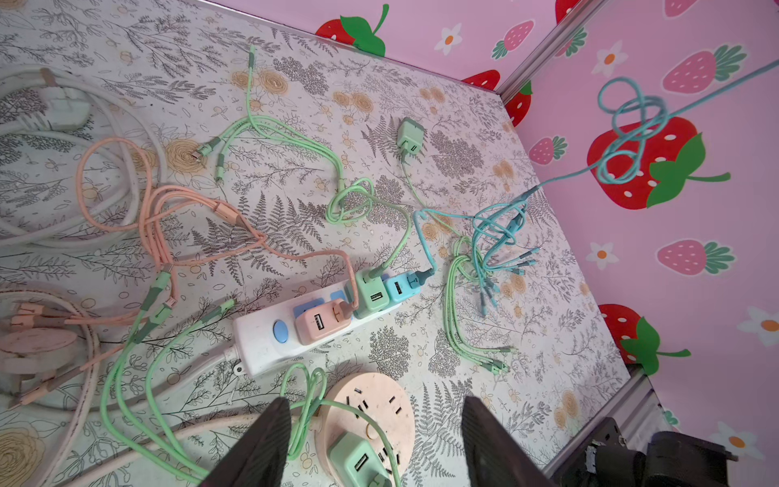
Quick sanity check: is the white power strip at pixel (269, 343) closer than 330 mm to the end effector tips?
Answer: yep
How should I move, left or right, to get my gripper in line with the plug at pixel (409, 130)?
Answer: right
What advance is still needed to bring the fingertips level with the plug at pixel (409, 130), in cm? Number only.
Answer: 44.2
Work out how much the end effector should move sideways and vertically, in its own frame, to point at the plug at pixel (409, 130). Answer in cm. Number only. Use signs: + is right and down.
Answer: [6.0, -5.7]
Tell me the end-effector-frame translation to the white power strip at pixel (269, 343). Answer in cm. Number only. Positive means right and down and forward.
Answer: [-9.8, 9.4, 13.2]
